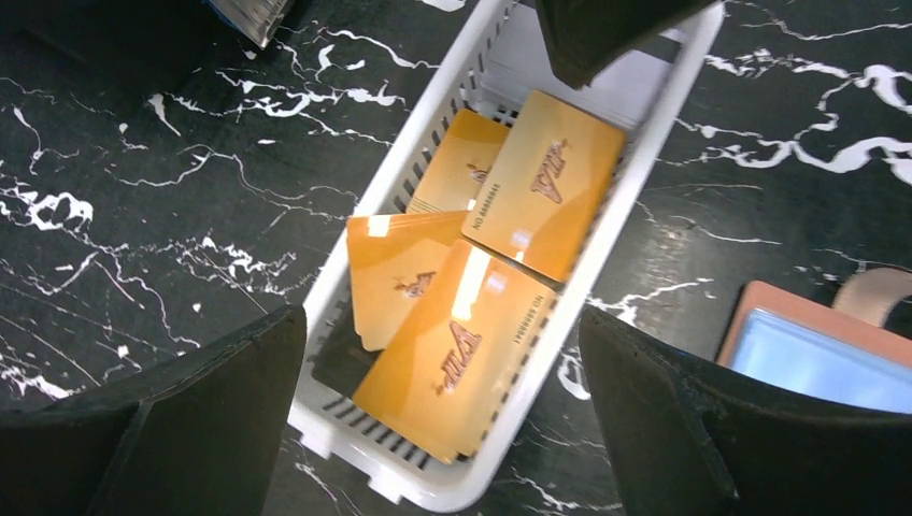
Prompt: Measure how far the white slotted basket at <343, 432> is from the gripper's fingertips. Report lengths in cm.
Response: 8.8 centimeters.

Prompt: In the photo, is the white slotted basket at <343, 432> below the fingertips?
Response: Yes.

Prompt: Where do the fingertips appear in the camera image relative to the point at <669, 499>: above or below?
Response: Above.

